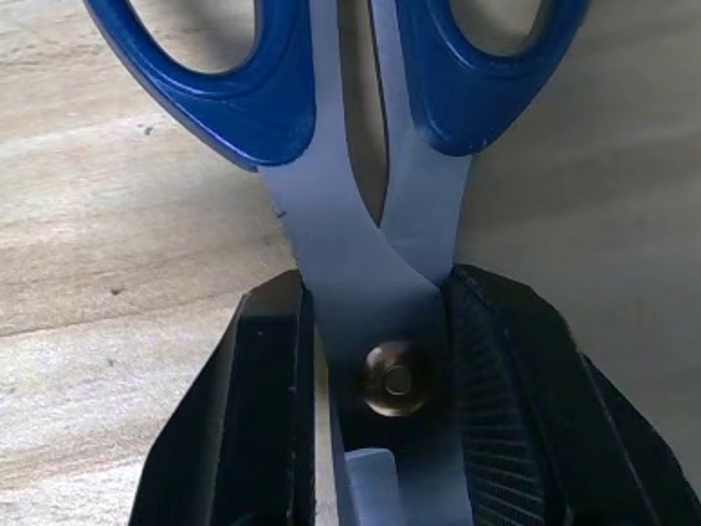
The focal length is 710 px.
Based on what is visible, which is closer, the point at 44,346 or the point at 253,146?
the point at 253,146

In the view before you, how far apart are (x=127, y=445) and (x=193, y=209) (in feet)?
0.127

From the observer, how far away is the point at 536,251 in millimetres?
111

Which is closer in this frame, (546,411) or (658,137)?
(546,411)

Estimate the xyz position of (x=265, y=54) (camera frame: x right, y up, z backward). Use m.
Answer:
(-0.011, 0.027, -0.092)

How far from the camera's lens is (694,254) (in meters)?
0.110

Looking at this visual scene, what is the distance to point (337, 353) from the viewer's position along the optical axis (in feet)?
0.310

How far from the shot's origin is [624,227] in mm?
111

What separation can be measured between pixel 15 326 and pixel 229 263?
0.123 ft

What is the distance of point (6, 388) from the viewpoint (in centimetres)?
11.4

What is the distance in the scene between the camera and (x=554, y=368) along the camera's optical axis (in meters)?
0.073

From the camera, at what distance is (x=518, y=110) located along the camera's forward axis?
9.6 cm

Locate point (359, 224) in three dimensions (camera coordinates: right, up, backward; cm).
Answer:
(0.1, 0.5, -9.4)

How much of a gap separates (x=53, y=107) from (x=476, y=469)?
0.290 feet

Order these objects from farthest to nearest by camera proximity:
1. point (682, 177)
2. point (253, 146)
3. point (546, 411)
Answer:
point (682, 177), point (253, 146), point (546, 411)

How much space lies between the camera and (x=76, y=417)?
113 millimetres

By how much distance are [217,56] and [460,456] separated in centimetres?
7.1
